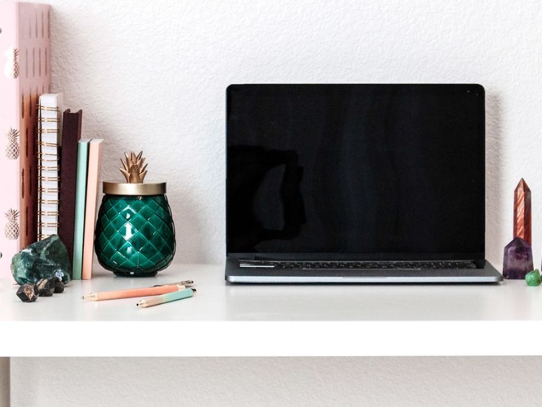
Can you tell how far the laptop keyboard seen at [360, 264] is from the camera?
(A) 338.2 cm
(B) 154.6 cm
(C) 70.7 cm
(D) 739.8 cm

B

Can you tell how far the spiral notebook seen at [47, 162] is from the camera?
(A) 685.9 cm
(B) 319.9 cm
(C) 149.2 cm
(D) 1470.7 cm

C

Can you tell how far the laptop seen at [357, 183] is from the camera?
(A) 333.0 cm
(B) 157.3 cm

B

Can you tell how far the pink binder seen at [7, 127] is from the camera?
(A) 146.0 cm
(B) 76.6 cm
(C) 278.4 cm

A

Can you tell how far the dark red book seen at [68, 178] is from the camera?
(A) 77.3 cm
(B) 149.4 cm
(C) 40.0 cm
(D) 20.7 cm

B

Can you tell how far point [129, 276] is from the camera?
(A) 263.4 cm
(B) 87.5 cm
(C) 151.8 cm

C

